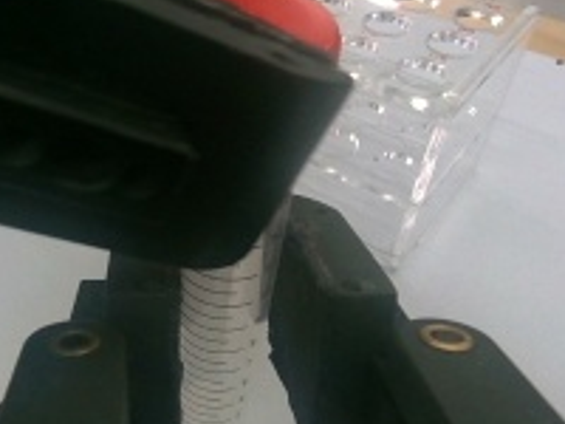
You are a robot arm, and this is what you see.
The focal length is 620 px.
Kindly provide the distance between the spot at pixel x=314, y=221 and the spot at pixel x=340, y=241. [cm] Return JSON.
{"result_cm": 0.6}
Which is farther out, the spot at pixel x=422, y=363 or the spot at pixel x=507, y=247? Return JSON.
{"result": "spot at pixel x=507, y=247"}
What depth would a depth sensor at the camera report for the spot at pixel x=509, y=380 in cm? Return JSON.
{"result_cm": 7.0}
